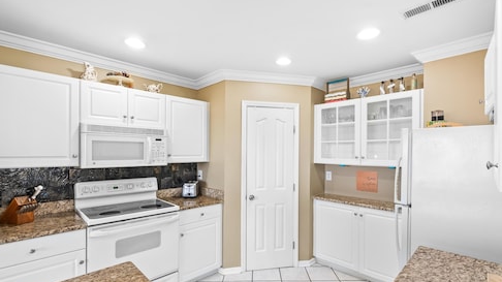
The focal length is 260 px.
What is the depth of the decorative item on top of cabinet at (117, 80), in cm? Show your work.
Edge pixels: (101, 79), (133, 85)
True size ≈ 34.2 cm
Size in the image = √((133 − 101)² + (85 − 79)²) = 33 px
Depth = focal length × true size ÷ size in the image = 260 × 34.2 ÷ 33 = 269.5 cm
